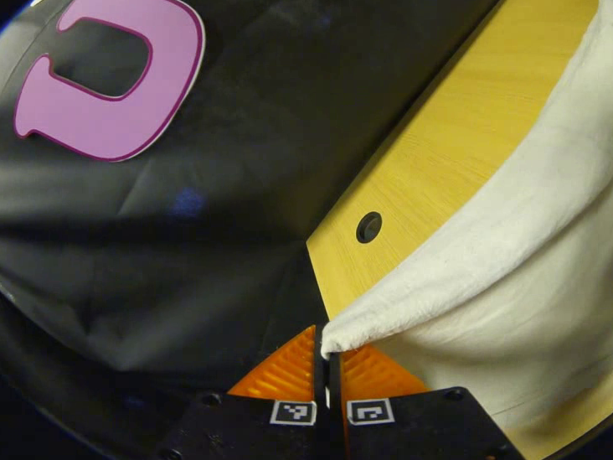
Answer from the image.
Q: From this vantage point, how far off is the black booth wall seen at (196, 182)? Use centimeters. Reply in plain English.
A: The black booth wall seen at (196, 182) lies at roughly 41.2 centimeters from the camera.
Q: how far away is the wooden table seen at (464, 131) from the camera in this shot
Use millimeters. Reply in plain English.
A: The range from the camera to the wooden table seen at (464, 131) is 297 millimeters.
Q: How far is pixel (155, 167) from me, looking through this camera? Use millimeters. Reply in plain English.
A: Seen from the camera, pixel (155, 167) lies at a depth of 374 millimeters.
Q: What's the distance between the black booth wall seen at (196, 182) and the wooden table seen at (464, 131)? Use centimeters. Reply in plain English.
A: Going straight from the black booth wall seen at (196, 182) to the wooden table seen at (464, 131) covers 42.0 centimeters.
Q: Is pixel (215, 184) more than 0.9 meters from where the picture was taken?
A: no
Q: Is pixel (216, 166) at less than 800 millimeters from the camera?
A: yes
